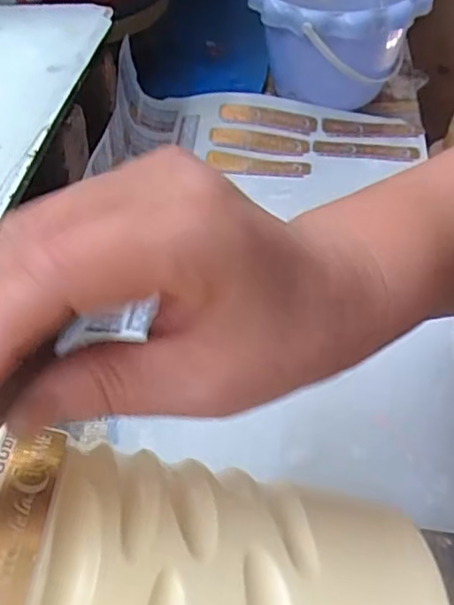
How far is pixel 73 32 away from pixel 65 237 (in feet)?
1.24

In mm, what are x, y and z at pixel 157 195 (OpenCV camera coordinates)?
(-18, -27, 155)

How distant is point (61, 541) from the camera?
0.20 m

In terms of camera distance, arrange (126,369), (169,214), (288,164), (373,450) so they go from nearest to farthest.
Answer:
(169,214) → (126,369) → (373,450) → (288,164)

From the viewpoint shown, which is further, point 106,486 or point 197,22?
point 197,22

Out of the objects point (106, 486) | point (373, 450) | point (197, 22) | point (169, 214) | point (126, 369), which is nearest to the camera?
point (169, 214)

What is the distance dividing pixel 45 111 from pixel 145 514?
28.3 centimetres

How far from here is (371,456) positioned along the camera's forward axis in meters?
0.39

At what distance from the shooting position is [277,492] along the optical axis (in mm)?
251

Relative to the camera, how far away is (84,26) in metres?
0.47

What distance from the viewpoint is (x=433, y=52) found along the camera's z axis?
53.93 inches

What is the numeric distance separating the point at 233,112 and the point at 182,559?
1.531 feet

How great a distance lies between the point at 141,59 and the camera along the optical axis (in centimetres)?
59.3

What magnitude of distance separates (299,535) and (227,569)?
36 millimetres

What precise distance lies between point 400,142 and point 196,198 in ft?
1.55

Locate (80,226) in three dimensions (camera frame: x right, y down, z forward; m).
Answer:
(-0.036, -0.019, 0.150)

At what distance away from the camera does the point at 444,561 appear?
0.35 metres

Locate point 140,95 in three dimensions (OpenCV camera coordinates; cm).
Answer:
(-8.3, -19.8, 58.4)

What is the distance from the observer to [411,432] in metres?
0.39

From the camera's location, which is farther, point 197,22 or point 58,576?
point 197,22

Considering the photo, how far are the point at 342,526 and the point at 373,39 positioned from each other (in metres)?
0.42

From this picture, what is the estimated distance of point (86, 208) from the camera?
15.7cm

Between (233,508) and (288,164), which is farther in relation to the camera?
(288,164)
